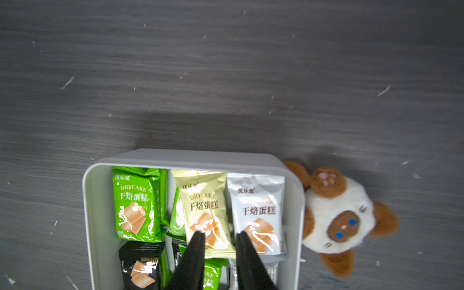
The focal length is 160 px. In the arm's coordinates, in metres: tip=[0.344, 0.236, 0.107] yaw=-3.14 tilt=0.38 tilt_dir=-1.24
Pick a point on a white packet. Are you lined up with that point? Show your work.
White packet: at (255, 190)
Going straight down, the gripper lands at: (234, 196)
Error right in the image ≈ 0.019 m
Error up in the image ≈ 0.006 m
Image right, in the arm's axes = (cos(yaw), sin(yaw)) = (cos(-3.14), sin(-3.14)) = (-1.000, -0.002)
Image up, in the arm's axes = (-sin(yaw), cos(yaw)) = (0.002, -1.000)
Move = error right × image right + error up × image up = 0.019 × (-1.000, -0.002) + 0.006 × (0.002, -1.000) = (-0.019, -0.006) m
Goal = tip + move = (0.344, 0.236) + (-0.019, -0.006) = (0.325, 0.230) m
Length of the move = √((-0.019)² + (-0.006)²) = 0.01992 m
Lined up (within 0.02 m)? 0.01992 < 0.02, so yes
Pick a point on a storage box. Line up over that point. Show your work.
Storage box: at (104, 242)
Going straight down, the gripper lands at: (234, 196)
Error right in the image ≈ -0.121 m
Error up in the image ≈ -0.041 m
Image right, in the arm's axes = (cos(yaw), sin(yaw)) = (cos(-3.14), sin(-3.14)) = (-1.000, -0.002)
Image up, in the arm's axes = (-sin(yaw), cos(yaw)) = (0.002, -1.000)
Move = error right × image right + error up × image up = -0.121 × (-1.000, -0.002) + (-0.041) × (0.002, -1.000) = (0.121, 0.041) m
Goal = tip + move = (0.344, 0.236) + (0.121, 0.041) = (0.465, 0.277) m
Length of the move = √(0.121² + 0.041²) = 0.128 m
Lined up to begin with (within 0.02 m)? 0.128 ≥ 0.02, so no
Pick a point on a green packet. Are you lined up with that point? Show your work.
Green packet: at (136, 187)
Going straight down, the gripper lands at: (234, 196)
Error right in the image ≈ -0.097 m
Error up in the image ≈ 0.005 m
Image right, in the arm's axes = (cos(yaw), sin(yaw)) = (cos(-3.14), sin(-3.14)) = (-1.000, -0.002)
Image up, in the arm's axes = (-sin(yaw), cos(yaw)) = (0.002, -1.000)
Move = error right × image right + error up × image up = -0.097 × (-1.000, -0.002) + 0.005 × (0.002, -1.000) = (0.097, -0.005) m
Goal = tip + move = (0.344, 0.236) + (0.097, -0.005) = (0.441, 0.231) m
Length of the move = √(0.097² + (-0.005)²) = 0.097 m
Lined up (within 0.02 m)? 0.097 ≥ 0.02, so no
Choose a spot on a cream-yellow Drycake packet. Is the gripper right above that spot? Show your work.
Cream-yellow Drycake packet: at (202, 185)
Going straight down, the gripper lands at: (234, 196)
Error right in the image ≈ -0.032 m
Error up in the image ≈ 0.009 m
Image right, in the arm's axes = (cos(yaw), sin(yaw)) = (cos(-3.14), sin(-3.14)) = (-1.000, -0.002)
Image up, in the arm's axes = (-sin(yaw), cos(yaw)) = (0.002, -1.000)
Move = error right × image right + error up × image up = -0.032 × (-1.000, -0.002) + 0.009 × (0.002, -1.000) = (0.032, -0.009) m
Goal = tip + move = (0.344, 0.236) + (0.032, -0.009) = (0.376, 0.227) m
Length of the move = √(0.032² + (-0.009)²) = 0.033 m
Lined up (within 0.02 m)? 0.033 ≥ 0.02, so no
